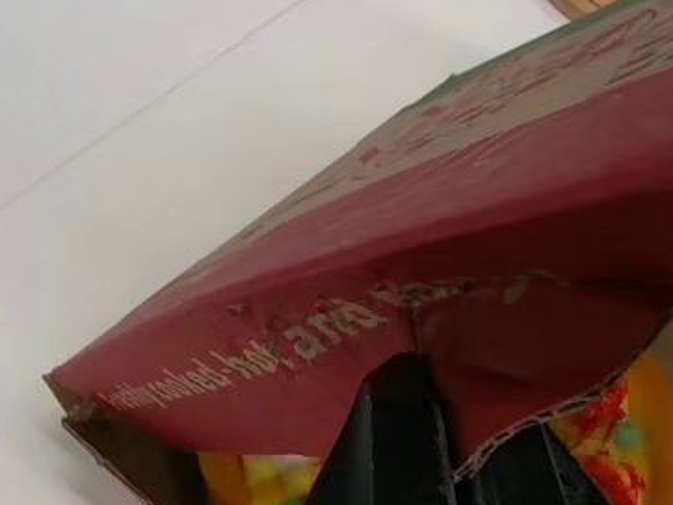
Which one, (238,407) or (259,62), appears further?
(259,62)

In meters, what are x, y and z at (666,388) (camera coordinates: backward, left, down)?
(-0.260, -0.121, 0.050)

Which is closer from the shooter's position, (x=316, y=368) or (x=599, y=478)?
(x=316, y=368)

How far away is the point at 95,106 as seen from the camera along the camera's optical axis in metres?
0.36

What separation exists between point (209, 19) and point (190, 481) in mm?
265

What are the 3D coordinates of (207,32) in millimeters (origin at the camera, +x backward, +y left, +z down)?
(-402, 68, -117)

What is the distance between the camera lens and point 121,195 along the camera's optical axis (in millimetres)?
325

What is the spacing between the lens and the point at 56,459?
0.25 meters

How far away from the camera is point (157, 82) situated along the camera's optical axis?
1.226ft

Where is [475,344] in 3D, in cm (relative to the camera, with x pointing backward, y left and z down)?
(-7.4, -1.4, 0.9)

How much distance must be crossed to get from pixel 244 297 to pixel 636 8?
0.342ft

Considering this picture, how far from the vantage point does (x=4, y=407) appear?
0.844 ft

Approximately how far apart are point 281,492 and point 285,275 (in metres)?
0.14

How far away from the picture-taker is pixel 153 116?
1.174 ft

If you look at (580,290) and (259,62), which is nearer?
(580,290)

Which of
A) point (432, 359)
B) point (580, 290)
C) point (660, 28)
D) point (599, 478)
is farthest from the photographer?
point (599, 478)

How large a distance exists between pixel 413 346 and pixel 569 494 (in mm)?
28

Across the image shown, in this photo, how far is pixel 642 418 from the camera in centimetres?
25.2

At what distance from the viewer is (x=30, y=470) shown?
0.24 m

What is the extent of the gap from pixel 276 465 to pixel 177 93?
21.2 centimetres

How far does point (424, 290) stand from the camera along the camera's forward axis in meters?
0.08

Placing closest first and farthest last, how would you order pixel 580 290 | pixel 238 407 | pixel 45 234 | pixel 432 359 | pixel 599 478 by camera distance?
1. pixel 580 290
2. pixel 432 359
3. pixel 238 407
4. pixel 599 478
5. pixel 45 234

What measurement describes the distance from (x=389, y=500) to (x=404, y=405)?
0.01 metres
